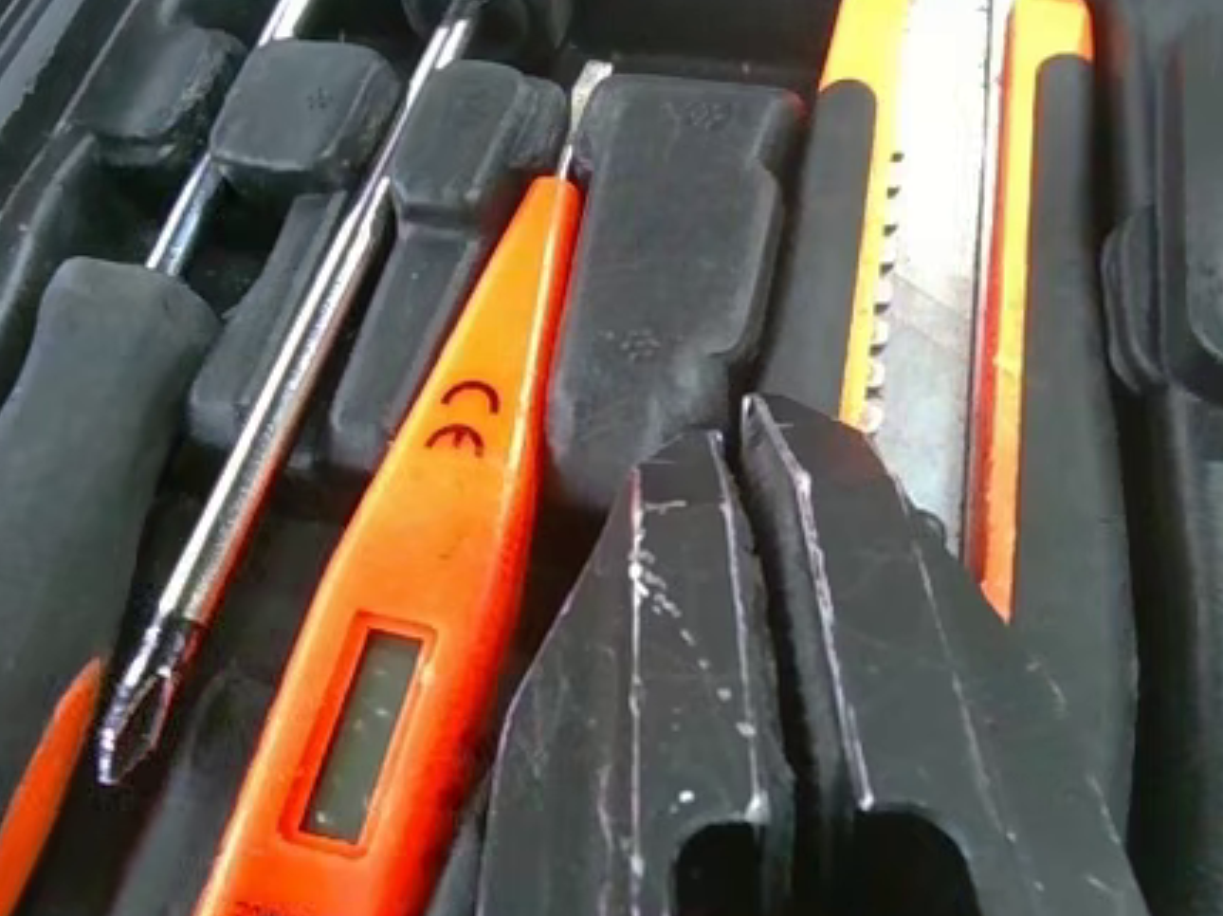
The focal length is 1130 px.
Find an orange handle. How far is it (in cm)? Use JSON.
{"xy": [328, 857], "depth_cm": 8.8}
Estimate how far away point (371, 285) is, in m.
0.12
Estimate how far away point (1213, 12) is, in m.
0.11
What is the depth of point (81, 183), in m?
0.13
